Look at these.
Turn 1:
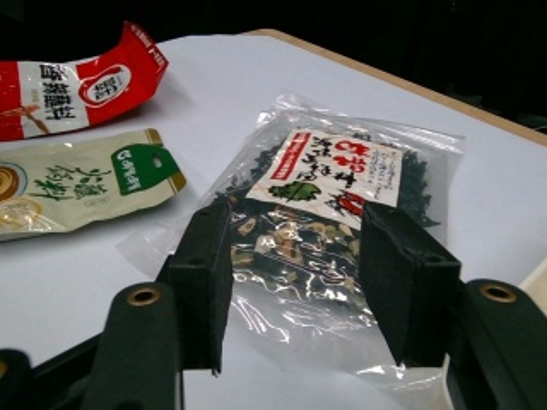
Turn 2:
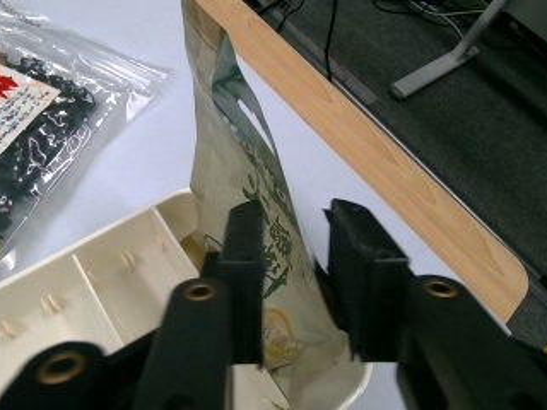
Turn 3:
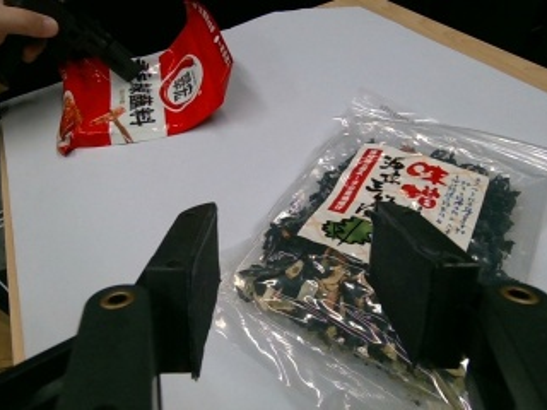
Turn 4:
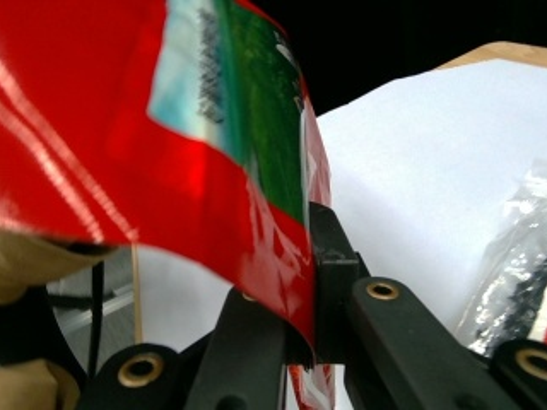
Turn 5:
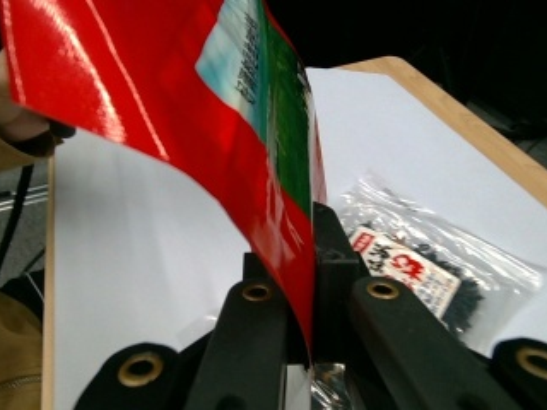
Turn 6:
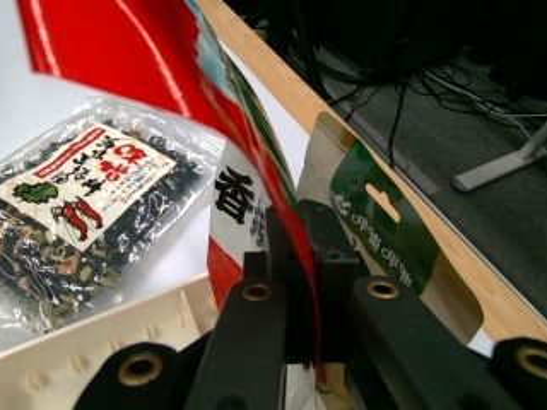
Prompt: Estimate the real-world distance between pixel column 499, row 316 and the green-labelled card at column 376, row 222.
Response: 258 millimetres

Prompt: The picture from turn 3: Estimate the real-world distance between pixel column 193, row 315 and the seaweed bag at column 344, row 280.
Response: 167 millimetres

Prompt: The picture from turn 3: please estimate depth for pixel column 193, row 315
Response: 72 millimetres

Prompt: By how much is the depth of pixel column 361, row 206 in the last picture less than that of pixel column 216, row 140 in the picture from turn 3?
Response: 182 millimetres

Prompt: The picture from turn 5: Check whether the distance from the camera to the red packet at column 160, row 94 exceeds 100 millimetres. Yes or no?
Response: No

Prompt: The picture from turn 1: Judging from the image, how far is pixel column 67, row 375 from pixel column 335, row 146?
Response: 285 millimetres

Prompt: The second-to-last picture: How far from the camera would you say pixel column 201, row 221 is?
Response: 398 millimetres

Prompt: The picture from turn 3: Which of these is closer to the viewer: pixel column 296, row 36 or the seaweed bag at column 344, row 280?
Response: The seaweed bag at column 344, row 280

